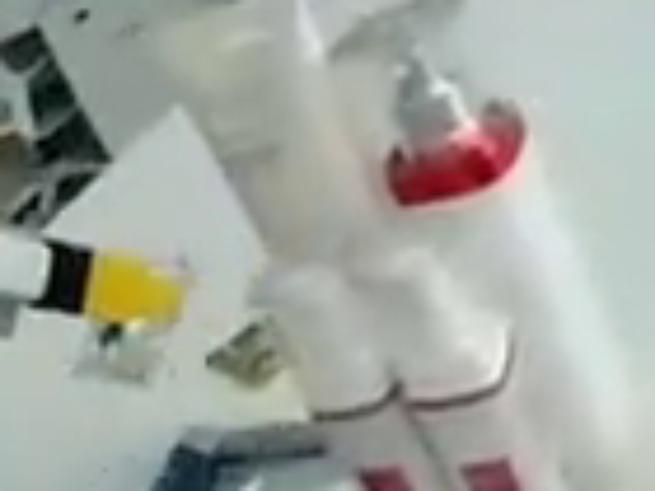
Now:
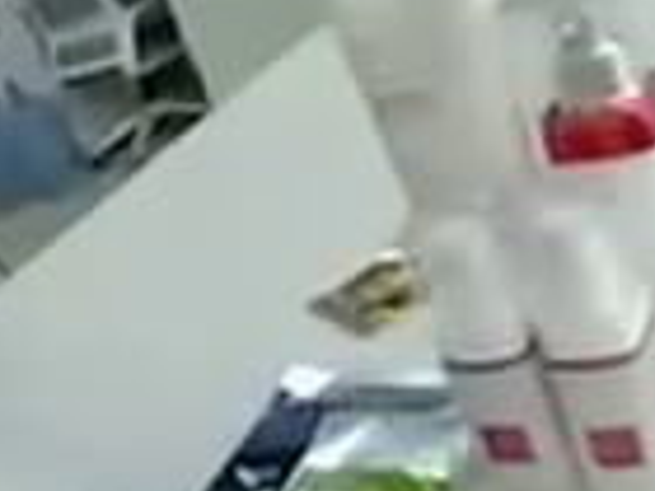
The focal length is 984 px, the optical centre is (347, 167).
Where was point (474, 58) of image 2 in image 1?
[313, 110]
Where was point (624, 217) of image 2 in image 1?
[476, 251]
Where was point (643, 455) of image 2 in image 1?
[519, 486]
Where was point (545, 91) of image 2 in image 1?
[386, 135]
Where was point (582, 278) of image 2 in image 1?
[436, 317]
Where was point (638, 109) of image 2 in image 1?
[480, 144]
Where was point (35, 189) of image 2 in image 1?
out of view
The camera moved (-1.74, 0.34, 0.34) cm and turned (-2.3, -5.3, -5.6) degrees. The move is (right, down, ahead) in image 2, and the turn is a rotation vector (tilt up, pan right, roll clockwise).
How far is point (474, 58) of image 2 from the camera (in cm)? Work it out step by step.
Same point in image 1: (313, 110)
Lens distortion: small
Corrected for the turn = (313, 110) rotated by (2.3, 5.3, 5.6) degrees = (412, 72)
Parallax in x = 412 - 474 = -62 px
Pixels from centre = 412 - 347 = 65 px
Depth = (focal length · move right - pixels from centre · move ahead) / parallax = (984 · (-1.74) - 65 · 0.34) / (-62) = (-1712.16 - 22.1) / (-62) = -1734.26 / (-62) = 28.0 cm
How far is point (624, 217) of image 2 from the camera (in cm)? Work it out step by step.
Same point in image 1: (476, 251)
Lens distortion: too large to triangulate
Depth by eye ≈ 25.8 cm
